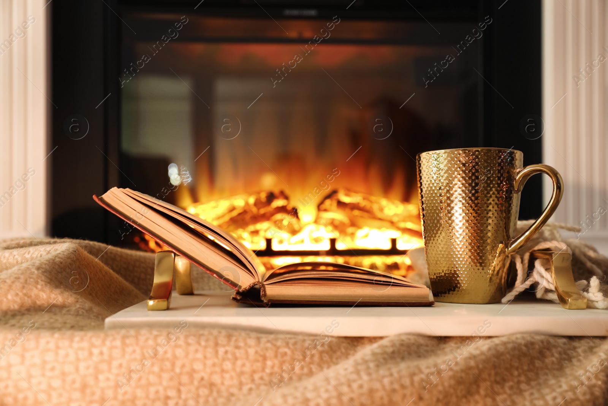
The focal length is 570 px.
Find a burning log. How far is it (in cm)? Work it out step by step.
Location: (251, 217)
Opposite edges: (187, 209), (298, 219)
Apparent size = √((298 − 187)² + (219 − 209)²) = 111 px
Real size ≈ 17.0 cm
Depth = focal length × real size ÷ apparent size = 570 × 17.0 ÷ 111 = 87.3 cm
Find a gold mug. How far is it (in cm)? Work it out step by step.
Location: (475, 218)
Opposite edges: (460, 302), (487, 148)
Apparent size = √((487 − 460)² + (302 − 148)²) = 156 px
Real size ≈ 11.0 cm
Depth = focal length × real size ÷ apparent size = 570 × 11.0 ÷ 156 = 40.2 cm
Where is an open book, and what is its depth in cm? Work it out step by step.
Location: (251, 268)
Opposite edges: (93, 197), (428, 304)
Apparent size = √((428 − 93)² + (304 − 197)²) = 352 px
Real size ≈ 23.8 cm
Depth = focal length × real size ÷ apparent size = 570 × 23.8 ÷ 352 = 38.5 cm
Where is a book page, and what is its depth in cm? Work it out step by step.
Location: (179, 238)
Opposite edges: (105, 194), (253, 282)
Apparent size = √((253 − 105)² + (282 − 194)²) = 172 px
Real size ≈ 11.6 cm
Depth = focal length × real size ÷ apparent size = 570 × 11.6 ÷ 172 = 38.4 cm
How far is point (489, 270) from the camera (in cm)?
40.2
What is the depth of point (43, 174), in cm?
79.9
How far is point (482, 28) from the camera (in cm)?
87.6
